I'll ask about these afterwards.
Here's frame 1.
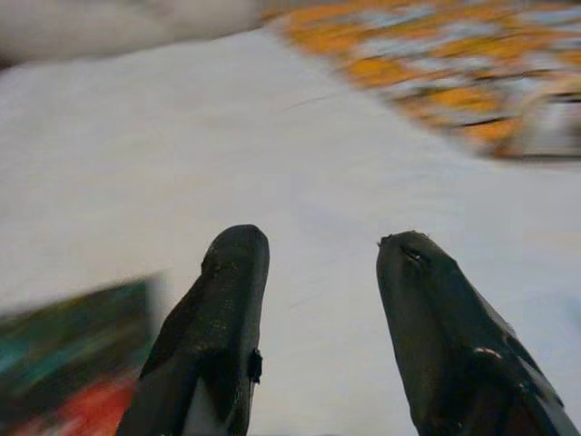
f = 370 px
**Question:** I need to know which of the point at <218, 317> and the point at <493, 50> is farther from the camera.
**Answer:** The point at <493, 50>.

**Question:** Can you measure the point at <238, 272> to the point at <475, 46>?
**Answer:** 91.8 cm.

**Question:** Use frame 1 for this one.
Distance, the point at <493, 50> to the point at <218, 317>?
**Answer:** 92.5 cm.

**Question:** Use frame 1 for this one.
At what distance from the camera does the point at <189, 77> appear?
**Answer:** 77.1 cm.

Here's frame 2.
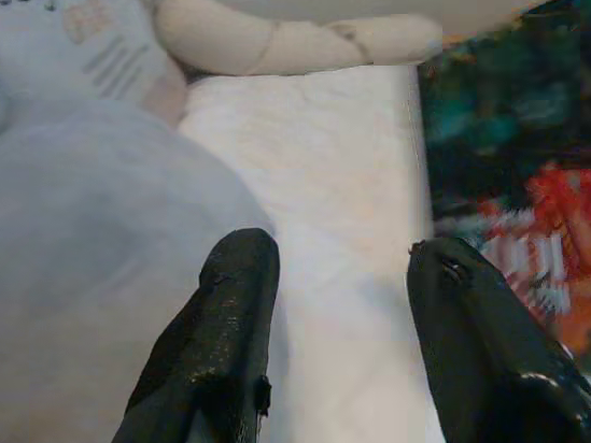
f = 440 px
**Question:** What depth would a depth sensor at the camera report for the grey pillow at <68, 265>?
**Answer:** 17.6 cm.

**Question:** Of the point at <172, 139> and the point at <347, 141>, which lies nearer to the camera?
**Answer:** The point at <172, 139>.

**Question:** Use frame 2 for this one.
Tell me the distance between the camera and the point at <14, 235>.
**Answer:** 17.8 cm.

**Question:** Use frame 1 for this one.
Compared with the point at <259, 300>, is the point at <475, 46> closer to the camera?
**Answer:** Nope.

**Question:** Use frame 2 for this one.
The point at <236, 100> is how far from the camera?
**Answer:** 86.5 cm.

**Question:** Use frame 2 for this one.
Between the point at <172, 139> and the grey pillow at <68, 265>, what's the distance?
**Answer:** 17.5 cm.

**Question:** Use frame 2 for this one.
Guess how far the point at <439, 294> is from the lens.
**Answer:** 8.2 cm.

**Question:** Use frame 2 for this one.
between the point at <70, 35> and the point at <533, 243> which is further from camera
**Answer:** The point at <70, 35>.

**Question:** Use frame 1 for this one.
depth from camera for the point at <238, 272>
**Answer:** 7.5 cm.

